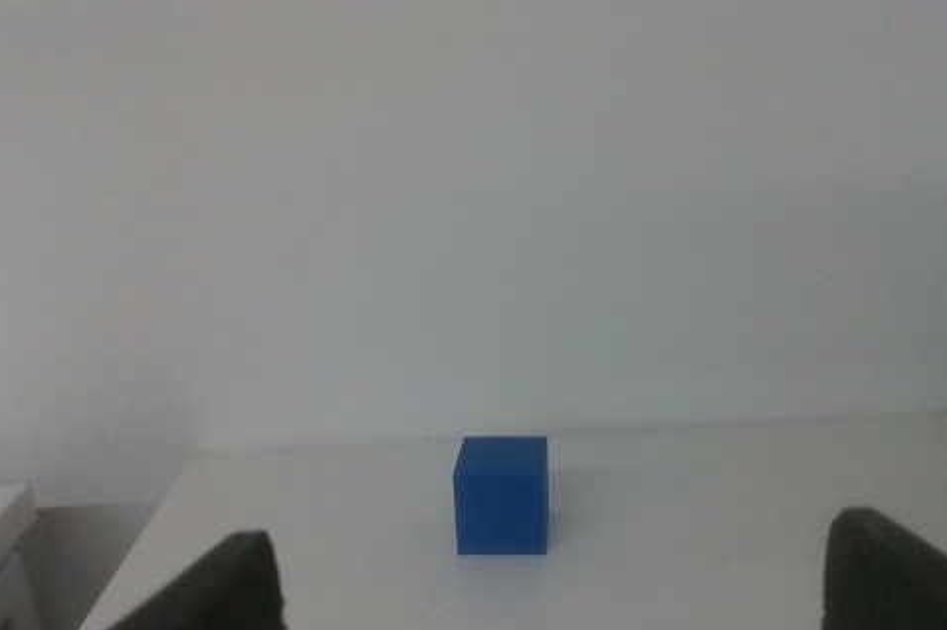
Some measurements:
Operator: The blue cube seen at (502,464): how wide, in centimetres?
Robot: The span of the blue cube seen at (502,464) from edge to edge is 5.1 centimetres.
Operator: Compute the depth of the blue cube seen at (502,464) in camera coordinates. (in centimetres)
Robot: From the viewpoint of this photo, the blue cube seen at (502,464) is 50.7 centimetres away.
